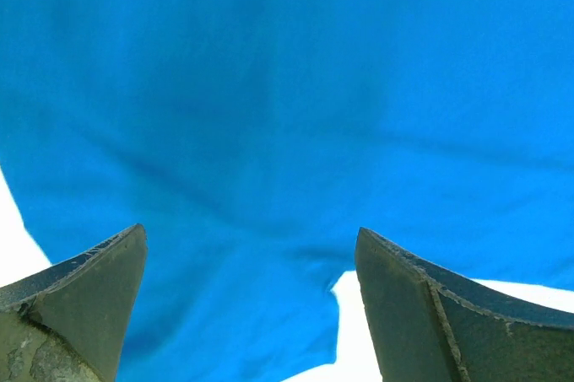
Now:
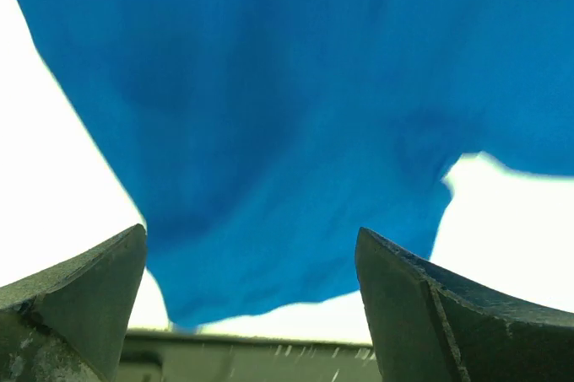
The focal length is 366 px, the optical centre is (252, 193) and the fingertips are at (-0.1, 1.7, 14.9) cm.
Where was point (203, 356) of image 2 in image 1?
out of view
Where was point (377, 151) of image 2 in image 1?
[279, 275]
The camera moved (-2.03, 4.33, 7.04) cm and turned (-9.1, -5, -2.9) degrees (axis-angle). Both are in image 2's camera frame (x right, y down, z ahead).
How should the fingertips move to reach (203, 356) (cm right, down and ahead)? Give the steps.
Same point in image 1: out of view, so can't triangulate
Depth: about 26.5 cm
Right of the camera = (x - centre x) * depth / focal length = (203 - 252) * 26.5 / 366 = -3.5 cm
Down from the camera = (y - centre y) * depth / focal length = (356 - 193) * 26.5 / 366 = 11.8 cm
From the fingertips = (right, down, depth) - fingertips = (-3.5, 11.8, 26.5) - (-0.1, 1.7, 14.9) = (-3.4, 10.1, 11.6) cm
Between the fingers? no
